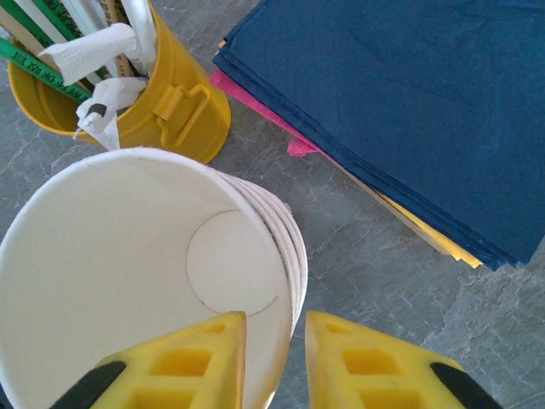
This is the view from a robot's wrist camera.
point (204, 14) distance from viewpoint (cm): 29.9
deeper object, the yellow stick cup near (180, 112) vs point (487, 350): point (487, 350)
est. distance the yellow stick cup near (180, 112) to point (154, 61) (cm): 3.2
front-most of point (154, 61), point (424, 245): point (154, 61)
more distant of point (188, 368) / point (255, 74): point (255, 74)
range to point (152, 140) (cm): 20.0
